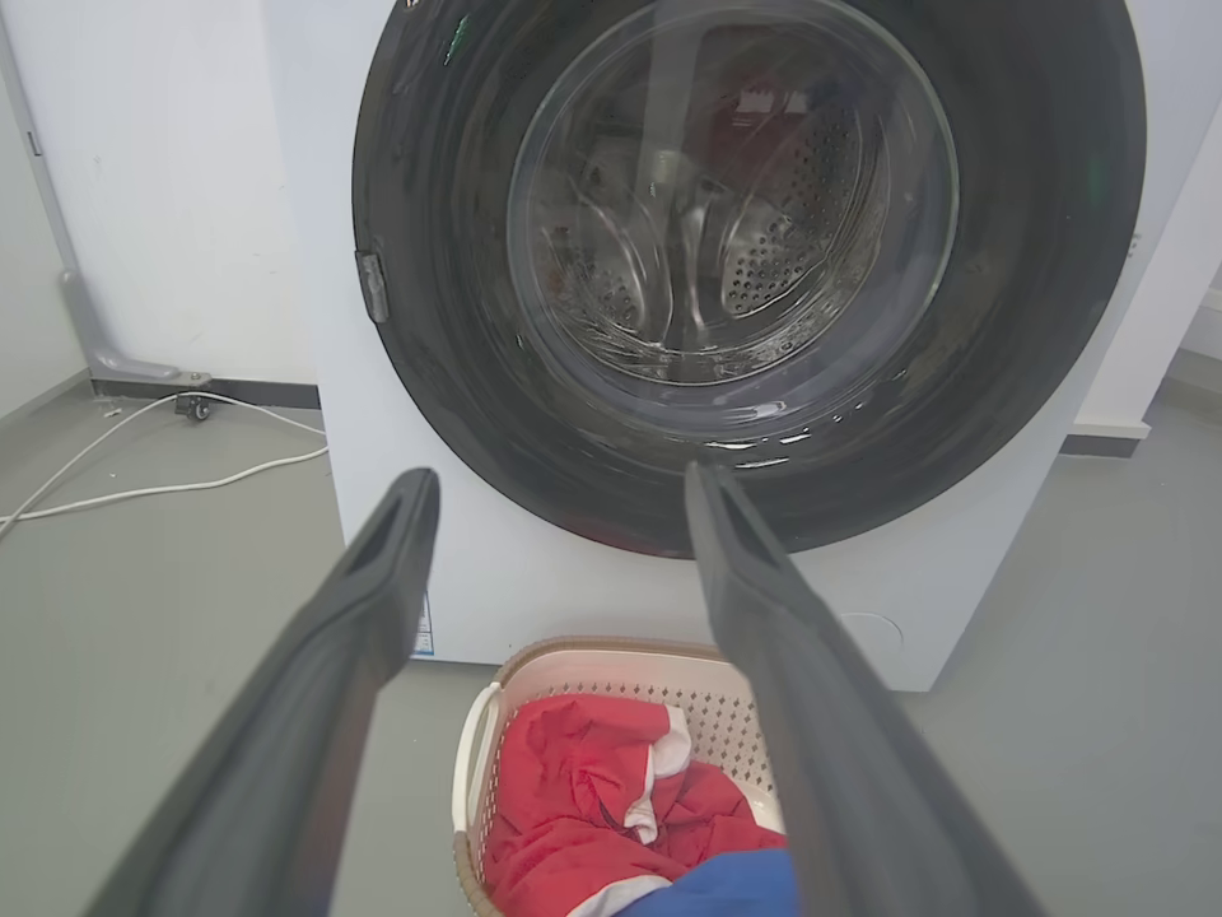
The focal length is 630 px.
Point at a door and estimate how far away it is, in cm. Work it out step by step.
Pixel: (1054, 256)
Opposite edges: (359, 279), (1116, 279)
Span in the image = 1116 − 359 = 757 px
Real span ≈ 48.9 cm
Depth = focal length × real span ÷ span in the image = 630 × 48.9 ÷ 757 = 40.7 cm
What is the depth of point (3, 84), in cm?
89.6
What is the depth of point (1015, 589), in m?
0.860
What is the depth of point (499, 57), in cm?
36.4
